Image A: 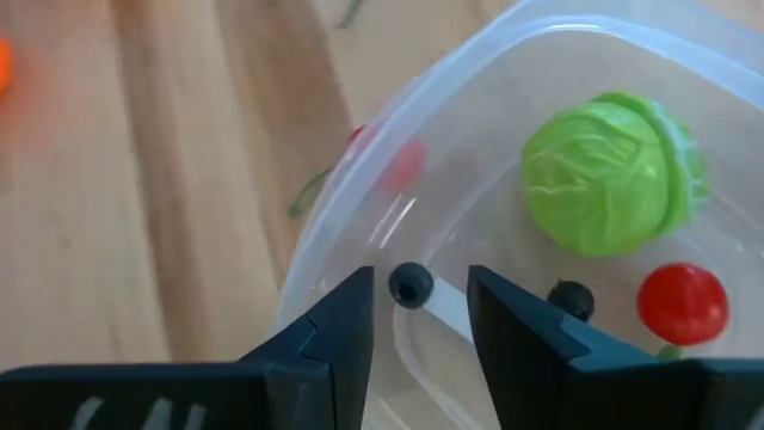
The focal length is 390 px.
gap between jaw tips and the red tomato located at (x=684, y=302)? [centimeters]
8.8
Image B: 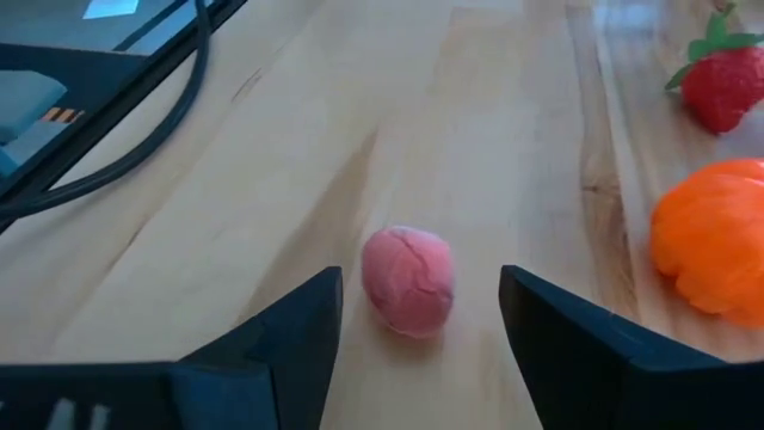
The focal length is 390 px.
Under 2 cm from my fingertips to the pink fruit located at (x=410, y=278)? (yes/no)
Yes
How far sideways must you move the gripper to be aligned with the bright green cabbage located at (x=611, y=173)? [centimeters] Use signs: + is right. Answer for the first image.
5.7
